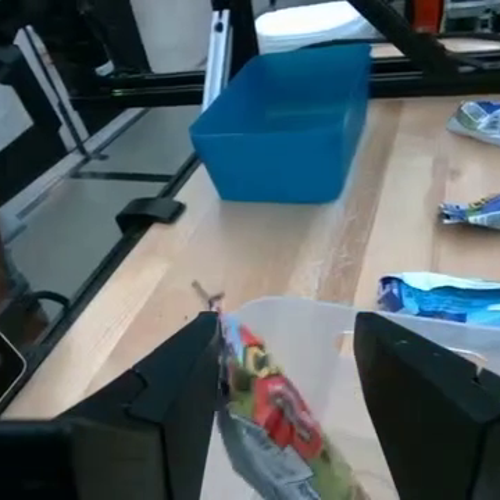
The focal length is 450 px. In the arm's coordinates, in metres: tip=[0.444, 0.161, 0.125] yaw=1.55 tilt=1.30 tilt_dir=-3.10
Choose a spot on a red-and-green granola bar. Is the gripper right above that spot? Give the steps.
Red-and-green granola bar: at (264, 395)
Where the gripper would land: below the picture
Gap right in the picture ≈ -0.007 m
Gap up in the picture ≈ -0.018 m, ignoring height (the point only appears above the landing spot because of the viewpoint)
Picture right, in the arm's axes = (cos(yaw), sin(yaw)) = (cos(1.55), sin(1.55)) = (0.021, 1.000)
Picture up, in the arm's axes = (-sin(yaw), cos(yaw)) = (-1.000, 0.021)
Move = gap right × picture right + gap up × picture up = -0.007 × (0.021, 1.000) + (-0.018) × (-1.000, 0.021) = (0.018, -0.007) m
New position = tip + move = (0.444, 0.161) + (0.018, -0.007) = (0.462, 0.154) m
Length of the move = √(0.018² + (-0.007)²) = 0.019 m
Lined up (within 0.02 m)? 0.019 < 0.02, so yes
